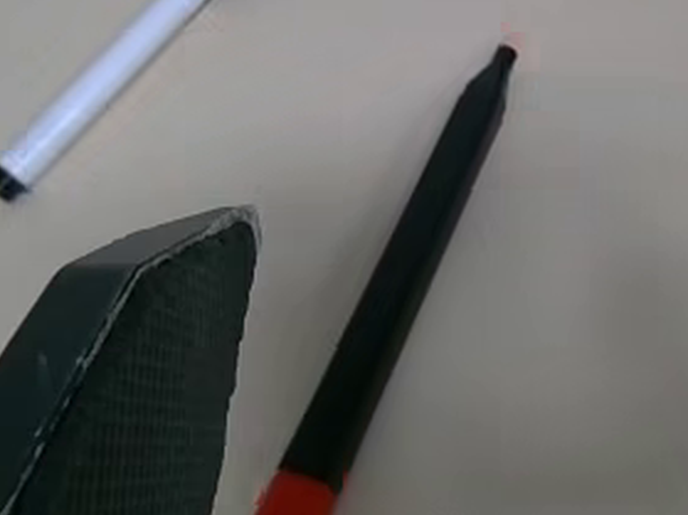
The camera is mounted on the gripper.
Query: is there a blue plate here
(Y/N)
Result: N
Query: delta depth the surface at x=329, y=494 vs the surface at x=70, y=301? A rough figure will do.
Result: 9 centimetres
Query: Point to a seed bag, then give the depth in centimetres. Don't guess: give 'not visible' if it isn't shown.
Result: not visible
